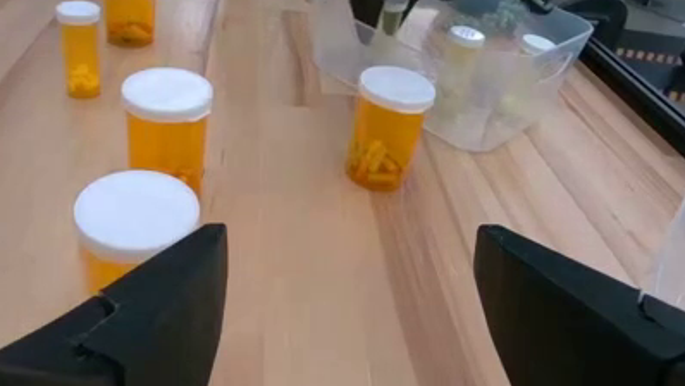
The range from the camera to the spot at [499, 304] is 4 in.
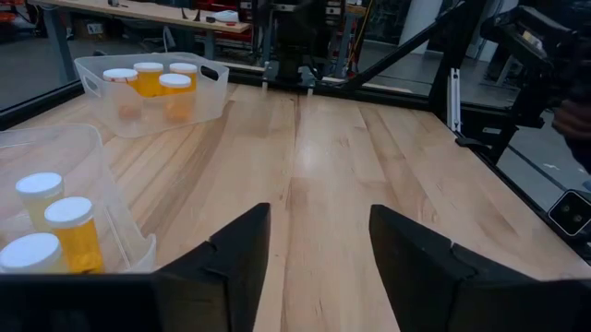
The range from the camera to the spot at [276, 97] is 26 in.
